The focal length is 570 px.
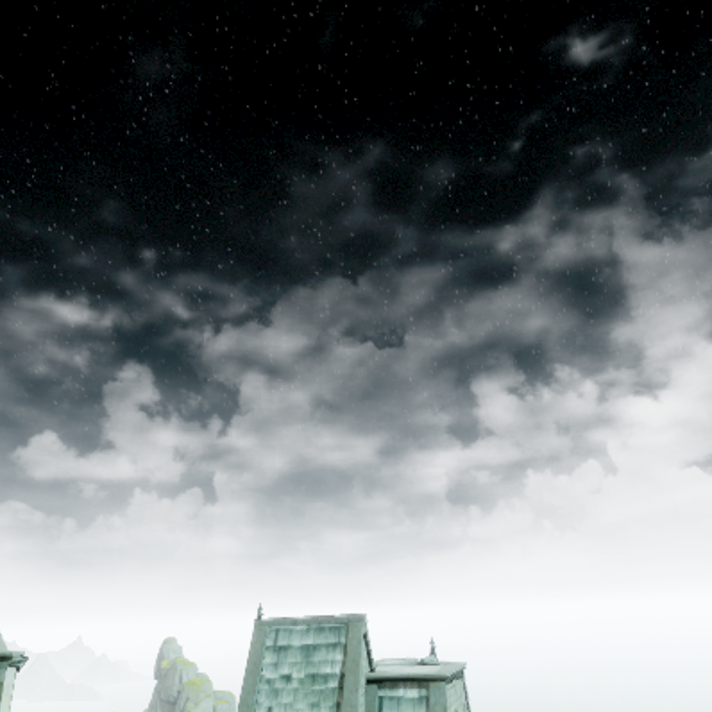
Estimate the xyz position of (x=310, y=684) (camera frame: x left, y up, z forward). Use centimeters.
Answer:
(212, -1436, 2559)

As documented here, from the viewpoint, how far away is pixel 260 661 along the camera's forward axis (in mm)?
26788

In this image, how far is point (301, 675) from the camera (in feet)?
85.2

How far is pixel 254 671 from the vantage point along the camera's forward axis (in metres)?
26.5

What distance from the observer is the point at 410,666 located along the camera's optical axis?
3035cm

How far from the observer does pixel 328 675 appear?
2564 cm

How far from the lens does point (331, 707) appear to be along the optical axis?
24.6m

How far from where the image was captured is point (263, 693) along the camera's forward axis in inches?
1018

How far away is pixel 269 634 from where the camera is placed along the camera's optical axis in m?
27.7

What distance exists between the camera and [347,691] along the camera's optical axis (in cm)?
2476

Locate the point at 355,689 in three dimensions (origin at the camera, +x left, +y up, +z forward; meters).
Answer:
(0.15, -14.05, 24.72)
